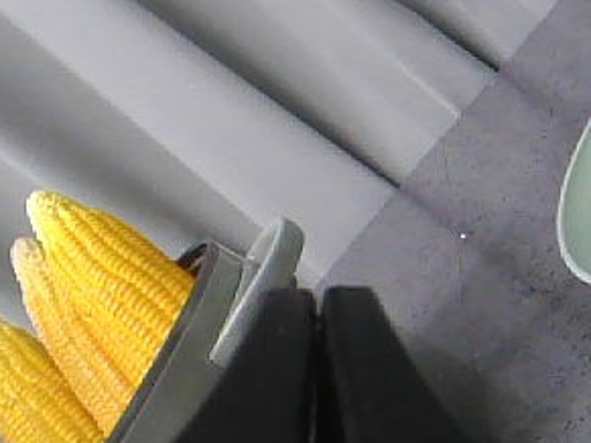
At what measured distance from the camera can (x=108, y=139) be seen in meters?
0.832

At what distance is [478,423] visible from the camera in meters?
0.445

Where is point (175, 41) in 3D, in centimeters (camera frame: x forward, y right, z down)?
(78.0, -9.4, -14.0)

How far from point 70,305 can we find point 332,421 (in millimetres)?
413

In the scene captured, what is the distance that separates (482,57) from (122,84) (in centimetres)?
28.5

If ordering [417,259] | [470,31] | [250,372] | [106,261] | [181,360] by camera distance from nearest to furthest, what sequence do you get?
[250,372] → [181,360] → [106,261] → [417,259] → [470,31]

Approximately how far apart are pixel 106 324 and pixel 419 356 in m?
0.188

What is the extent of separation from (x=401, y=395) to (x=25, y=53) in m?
0.768

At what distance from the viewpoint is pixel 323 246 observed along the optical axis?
0.848m

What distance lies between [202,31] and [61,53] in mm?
112

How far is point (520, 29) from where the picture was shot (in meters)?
0.766

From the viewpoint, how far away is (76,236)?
463mm

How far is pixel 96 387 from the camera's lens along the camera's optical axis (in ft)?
1.555

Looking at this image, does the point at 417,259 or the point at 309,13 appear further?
the point at 309,13

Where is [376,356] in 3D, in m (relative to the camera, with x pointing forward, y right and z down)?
(0.099, 0.008, 0.013)

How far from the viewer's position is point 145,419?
337mm

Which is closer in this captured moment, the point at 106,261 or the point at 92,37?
the point at 106,261

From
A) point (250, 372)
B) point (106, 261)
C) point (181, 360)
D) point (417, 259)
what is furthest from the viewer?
point (417, 259)

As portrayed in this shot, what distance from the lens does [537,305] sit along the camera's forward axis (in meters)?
0.461

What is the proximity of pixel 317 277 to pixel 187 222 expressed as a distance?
119mm

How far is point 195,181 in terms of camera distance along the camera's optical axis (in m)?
0.840

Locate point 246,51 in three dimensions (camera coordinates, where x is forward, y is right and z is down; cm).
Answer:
(79.3, -3.9, -13.5)
